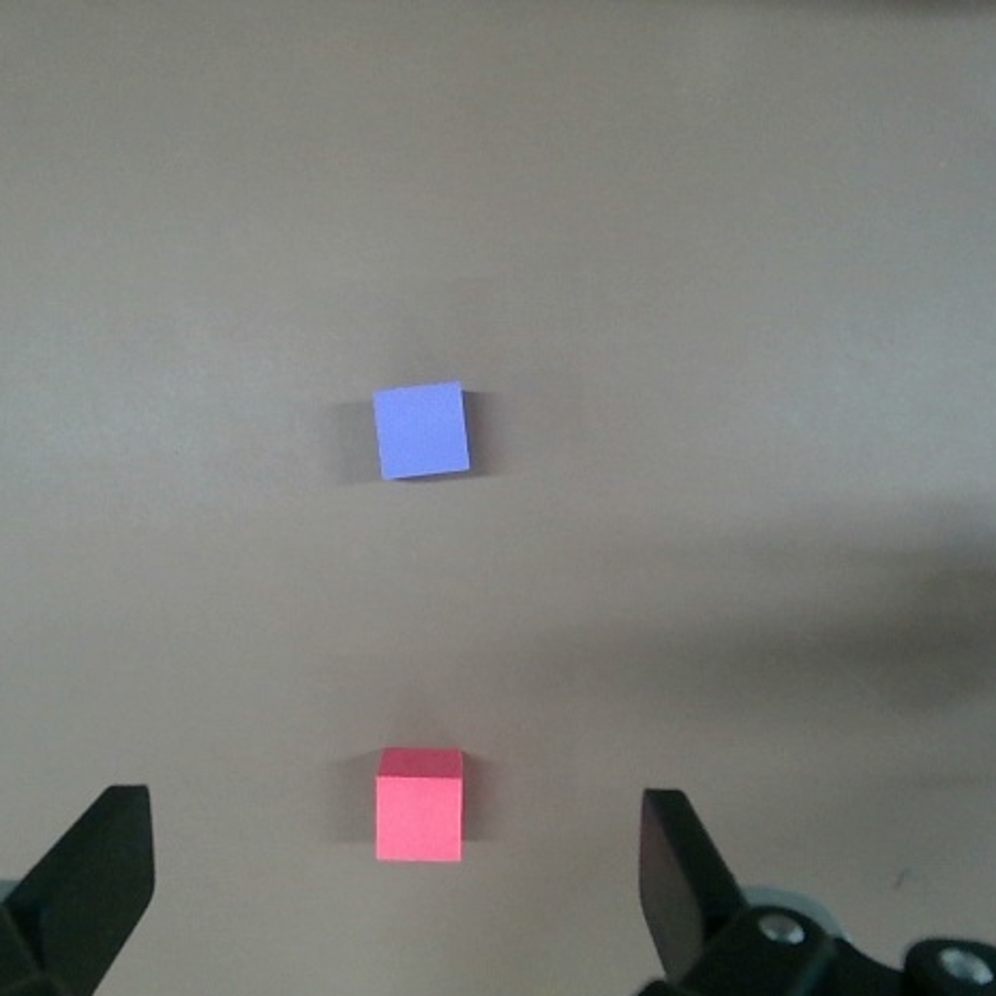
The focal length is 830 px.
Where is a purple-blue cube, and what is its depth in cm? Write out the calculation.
Pixel: (420, 418)
Endpoints: (416, 385), (427, 474)
Size in pixels = sqrt((427 - 416)**2 + (474 - 385)**2) = 90 px
True size ~ 6.1 cm
Depth = focal length * true size / size in pixels = 830 * 6.1 / 90 = 56.3 cm
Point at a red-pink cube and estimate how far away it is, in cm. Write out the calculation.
Pixel: (420, 791)
Endpoints: (419, 750), (419, 859)
Size in pixels = 859 - 750 = 109 px
True size ~ 7.7 cm
Depth = focal length * true size / size in pixels = 830 * 7.7 / 109 = 58.6 cm
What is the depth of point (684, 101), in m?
0.608
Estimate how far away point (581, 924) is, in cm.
64.9
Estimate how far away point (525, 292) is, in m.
0.618
